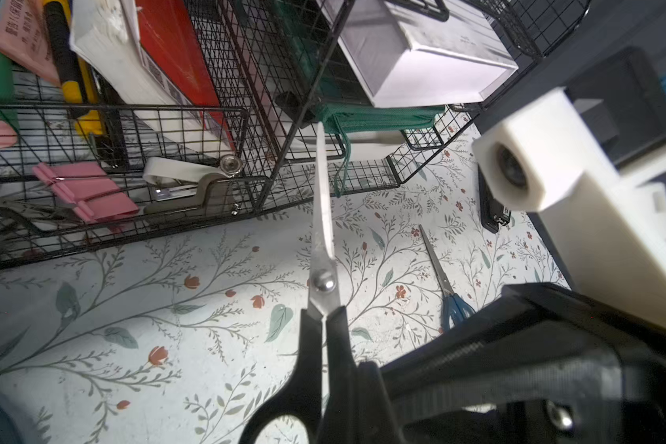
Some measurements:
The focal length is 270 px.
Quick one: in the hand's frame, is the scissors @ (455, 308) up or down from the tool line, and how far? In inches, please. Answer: down by 6.2 in
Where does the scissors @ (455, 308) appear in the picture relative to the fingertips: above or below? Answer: above
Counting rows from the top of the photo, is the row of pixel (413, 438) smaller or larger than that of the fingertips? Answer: larger
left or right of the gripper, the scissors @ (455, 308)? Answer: right
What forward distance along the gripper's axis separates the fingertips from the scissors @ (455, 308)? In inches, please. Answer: 7.8 in
